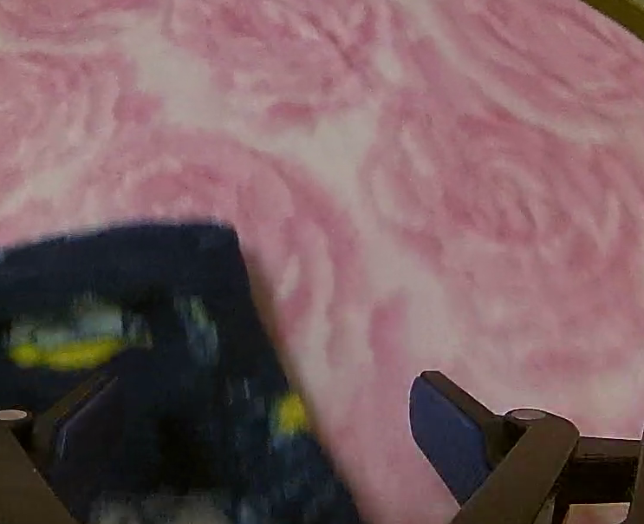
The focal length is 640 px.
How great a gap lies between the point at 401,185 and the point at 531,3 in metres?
0.158

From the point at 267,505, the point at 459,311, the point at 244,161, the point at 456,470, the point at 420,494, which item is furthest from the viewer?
the point at 244,161

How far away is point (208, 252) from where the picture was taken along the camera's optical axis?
21.8 centimetres

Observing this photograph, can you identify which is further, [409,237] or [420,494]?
[409,237]

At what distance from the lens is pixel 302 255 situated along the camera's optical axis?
0.251m

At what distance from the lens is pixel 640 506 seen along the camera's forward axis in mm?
68

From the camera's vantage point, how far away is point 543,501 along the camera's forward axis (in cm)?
7.4

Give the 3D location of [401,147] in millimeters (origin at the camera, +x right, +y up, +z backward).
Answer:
(35, 50, -276)

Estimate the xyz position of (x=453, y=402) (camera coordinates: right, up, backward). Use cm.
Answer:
(2.4, -2.5, -11.3)

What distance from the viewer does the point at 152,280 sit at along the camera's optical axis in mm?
210

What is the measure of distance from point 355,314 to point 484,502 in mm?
164

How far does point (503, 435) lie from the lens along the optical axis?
0.325 feet

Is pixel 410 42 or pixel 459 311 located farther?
pixel 410 42

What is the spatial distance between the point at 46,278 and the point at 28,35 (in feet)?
0.659

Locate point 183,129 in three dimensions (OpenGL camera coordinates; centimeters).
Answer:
(-6.3, 6.1, -28.6)

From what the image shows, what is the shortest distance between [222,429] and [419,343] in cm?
8.0

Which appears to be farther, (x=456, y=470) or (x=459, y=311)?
(x=459, y=311)

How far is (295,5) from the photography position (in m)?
0.327

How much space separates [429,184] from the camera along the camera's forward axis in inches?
10.44

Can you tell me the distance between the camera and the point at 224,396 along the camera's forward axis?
0.192 meters

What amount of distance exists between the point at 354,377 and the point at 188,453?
0.068 m

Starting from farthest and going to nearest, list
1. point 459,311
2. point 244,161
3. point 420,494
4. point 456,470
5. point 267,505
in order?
point 244,161 > point 459,311 > point 420,494 > point 267,505 > point 456,470

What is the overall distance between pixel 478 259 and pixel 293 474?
0.114 m
